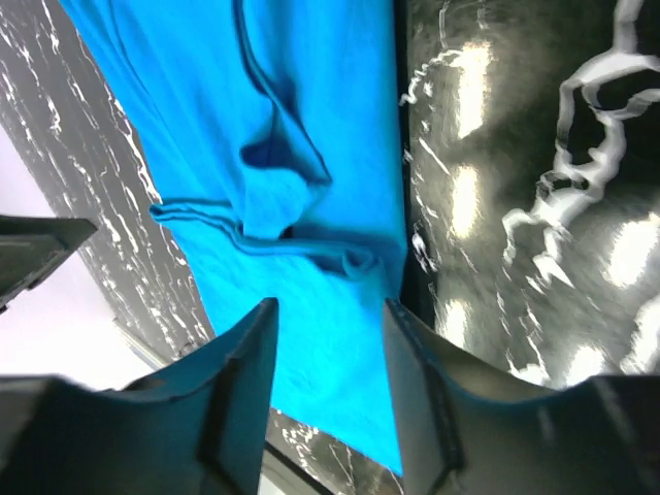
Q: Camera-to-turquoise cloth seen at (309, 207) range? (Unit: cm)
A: around 20.5 cm
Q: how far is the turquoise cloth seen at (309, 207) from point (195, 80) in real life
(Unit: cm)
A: around 8.8 cm
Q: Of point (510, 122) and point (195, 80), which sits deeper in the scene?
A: point (195, 80)
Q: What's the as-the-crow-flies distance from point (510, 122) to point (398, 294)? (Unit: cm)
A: around 10.0 cm
